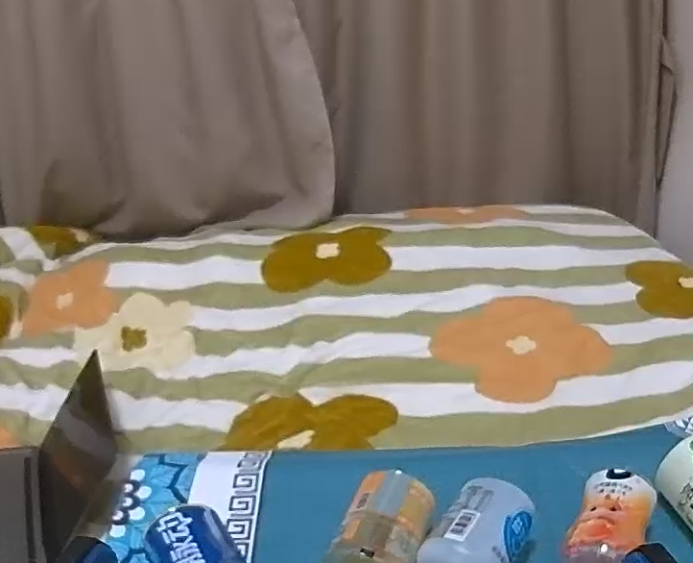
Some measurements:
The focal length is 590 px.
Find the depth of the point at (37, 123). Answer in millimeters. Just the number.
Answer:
1330
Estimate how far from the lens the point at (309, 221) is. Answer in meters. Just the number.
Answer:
1.346
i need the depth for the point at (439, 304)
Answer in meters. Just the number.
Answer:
1.031
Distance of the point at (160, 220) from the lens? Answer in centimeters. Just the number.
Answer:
148.8
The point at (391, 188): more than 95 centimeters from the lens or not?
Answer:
yes
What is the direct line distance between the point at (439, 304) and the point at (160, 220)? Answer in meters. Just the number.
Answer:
0.814
